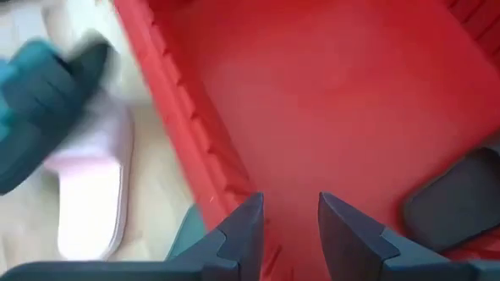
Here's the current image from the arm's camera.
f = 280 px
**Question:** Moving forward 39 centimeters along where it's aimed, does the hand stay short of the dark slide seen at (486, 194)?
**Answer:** no

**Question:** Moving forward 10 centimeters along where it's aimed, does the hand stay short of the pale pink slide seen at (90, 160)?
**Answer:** yes

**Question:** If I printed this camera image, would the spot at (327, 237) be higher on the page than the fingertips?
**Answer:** no

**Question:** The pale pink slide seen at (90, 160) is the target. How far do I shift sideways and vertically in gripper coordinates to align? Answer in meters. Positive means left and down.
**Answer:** +0.250, +0.080

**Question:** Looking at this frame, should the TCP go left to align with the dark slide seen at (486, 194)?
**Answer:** no

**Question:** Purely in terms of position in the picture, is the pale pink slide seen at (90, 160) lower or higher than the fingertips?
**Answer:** higher

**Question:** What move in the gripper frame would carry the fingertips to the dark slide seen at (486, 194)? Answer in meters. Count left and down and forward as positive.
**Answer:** -0.253, +0.106, +0.198

